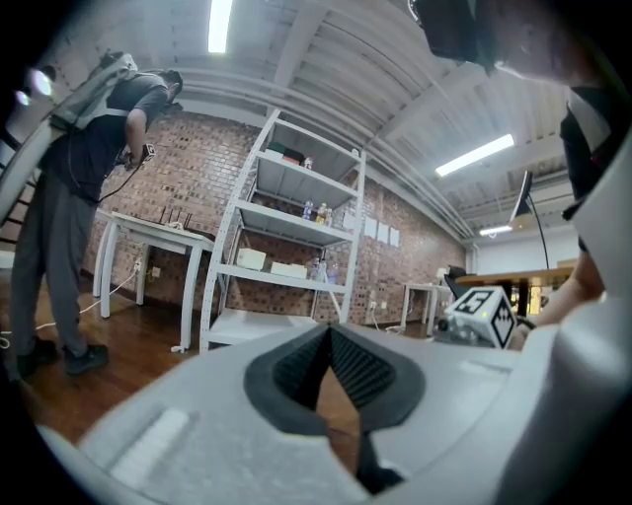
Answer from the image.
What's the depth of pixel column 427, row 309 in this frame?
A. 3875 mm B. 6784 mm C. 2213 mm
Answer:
C.
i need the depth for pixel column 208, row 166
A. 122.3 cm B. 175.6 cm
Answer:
A.
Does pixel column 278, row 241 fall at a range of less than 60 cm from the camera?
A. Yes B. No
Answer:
B.
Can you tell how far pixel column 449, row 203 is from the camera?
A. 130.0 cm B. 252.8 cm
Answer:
B.
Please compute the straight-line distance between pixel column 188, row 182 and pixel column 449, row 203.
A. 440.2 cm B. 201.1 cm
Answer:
A.
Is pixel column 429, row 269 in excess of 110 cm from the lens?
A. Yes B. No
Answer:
A.
